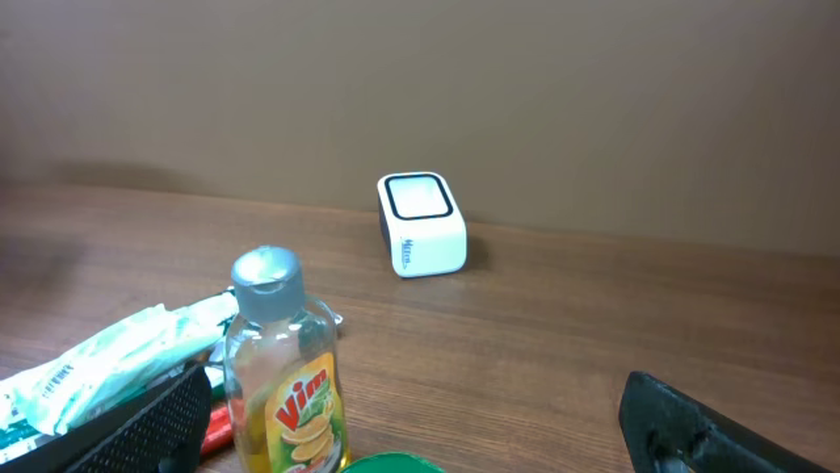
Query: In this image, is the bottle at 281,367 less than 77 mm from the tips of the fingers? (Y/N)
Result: N
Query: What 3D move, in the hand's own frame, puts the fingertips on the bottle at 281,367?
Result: left 64 mm, down 68 mm and forward 84 mm
